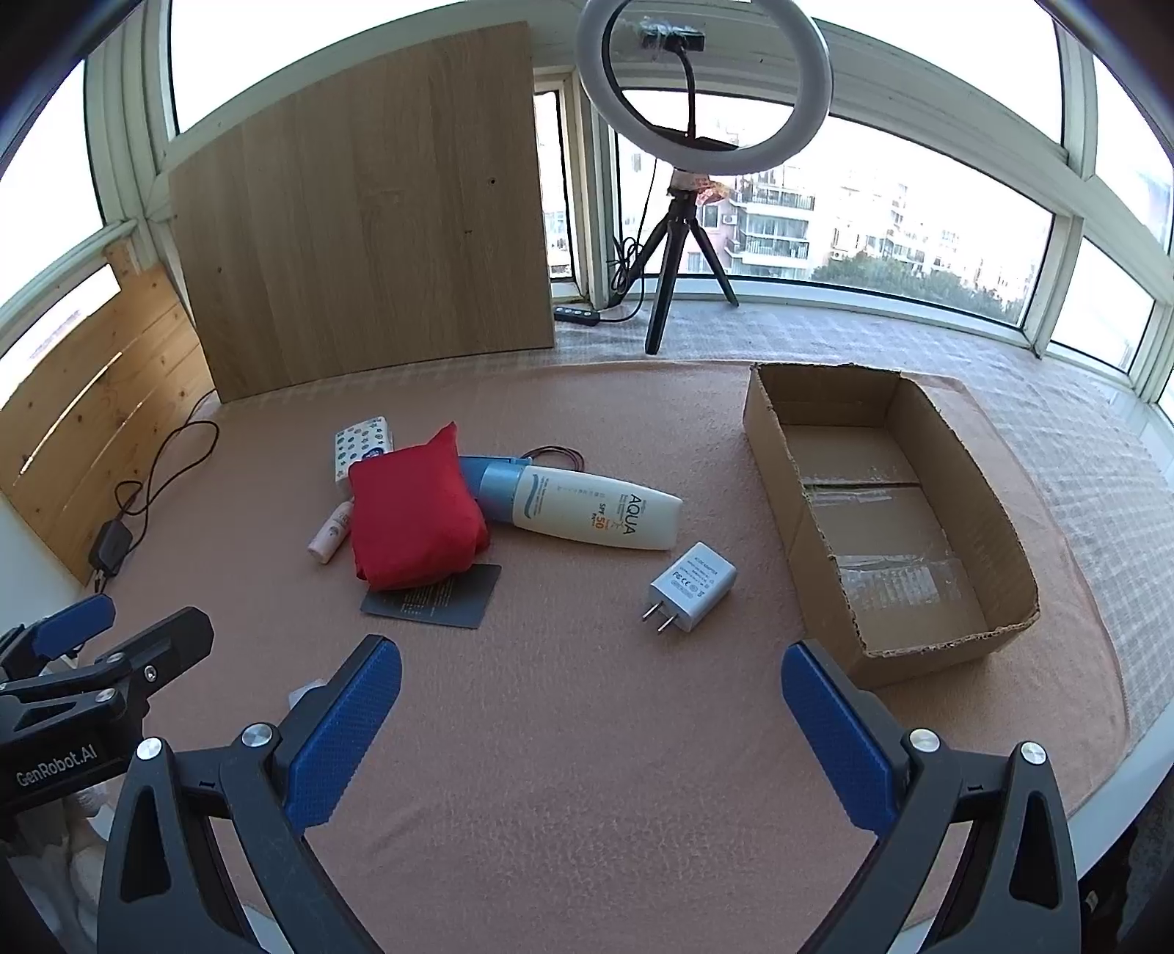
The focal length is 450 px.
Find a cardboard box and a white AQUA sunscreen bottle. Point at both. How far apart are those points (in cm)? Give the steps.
Cardboard box: pixel (910, 571), depth ≈ 27.4 cm
White AQUA sunscreen bottle: pixel (552, 501), depth ≈ 31.2 cm
Offset across the image ≈ 27.1 cm
Depth offset = 31.2 − 27.4 = 3.8 cm
Straight-line distance = √(offset across the image² + depth offset²) = √(27.1² + 3.8²) = 27.4 cm
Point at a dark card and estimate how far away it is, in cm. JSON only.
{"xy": [458, 601], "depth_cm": 29.6}
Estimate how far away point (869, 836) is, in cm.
16.9
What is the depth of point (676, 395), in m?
0.43
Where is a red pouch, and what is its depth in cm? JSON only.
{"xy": [417, 525], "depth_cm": 29.2}
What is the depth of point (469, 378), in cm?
47.8
